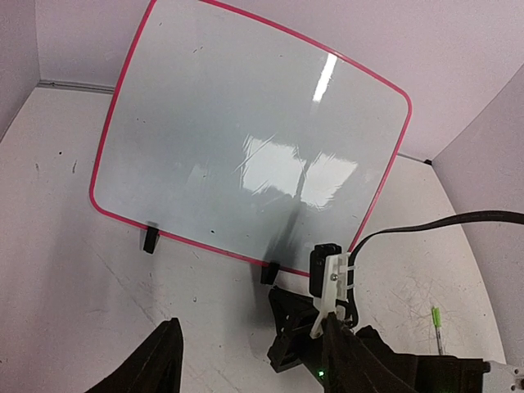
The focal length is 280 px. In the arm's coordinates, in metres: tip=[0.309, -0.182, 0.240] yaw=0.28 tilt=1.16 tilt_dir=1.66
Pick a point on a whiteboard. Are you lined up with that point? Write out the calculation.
Whiteboard: at (250, 142)
Going straight down, the gripper lands at: (171, 360)
Offset right in the image ≈ 0.034 m
Offset up in the image ≈ 0.215 m
Image right, in the arm's axes = (cos(yaw), sin(yaw)) = (cos(0.28), sin(0.28)) = (0.961, 0.276)
Image up, in the arm's axes = (-sin(yaw), cos(yaw)) = (-0.276, 0.961)
Move = offset right · image right + offset up · image up = 0.034 · (0.961, 0.276) + 0.215 · (-0.276, 0.961) = (-0.027, 0.216) m
New position = tip + move = (0.309, -0.182) + (-0.027, 0.216) = (0.282, 0.034) m
Length of the move = √((-0.027)² + 0.216²) = 0.218 m
Lined up (within 0.02 m)? 0.218 ≥ 0.02, so no
